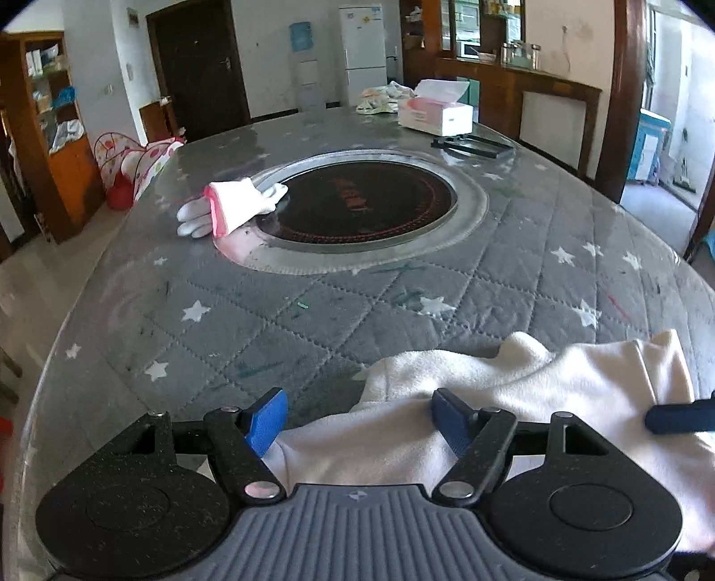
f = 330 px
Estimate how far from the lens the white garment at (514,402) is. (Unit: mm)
approximately 145 mm
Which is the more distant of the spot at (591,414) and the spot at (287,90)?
the spot at (287,90)
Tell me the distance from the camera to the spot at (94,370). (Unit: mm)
approximately 206 mm
